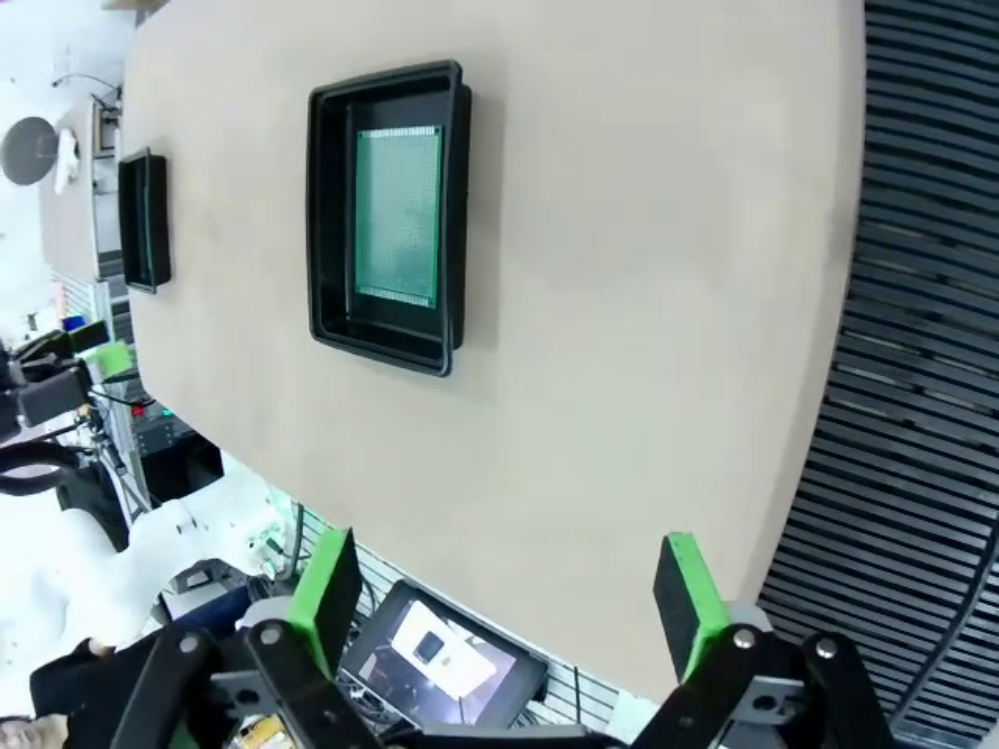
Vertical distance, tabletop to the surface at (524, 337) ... 0 cm
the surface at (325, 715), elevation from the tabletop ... 24 cm
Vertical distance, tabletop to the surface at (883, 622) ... 2 cm
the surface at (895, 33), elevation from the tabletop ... 2 cm
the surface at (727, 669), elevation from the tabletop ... 20 cm
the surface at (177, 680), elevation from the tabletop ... 26 cm
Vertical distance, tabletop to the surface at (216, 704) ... 25 cm
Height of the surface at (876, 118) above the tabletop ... 2 cm
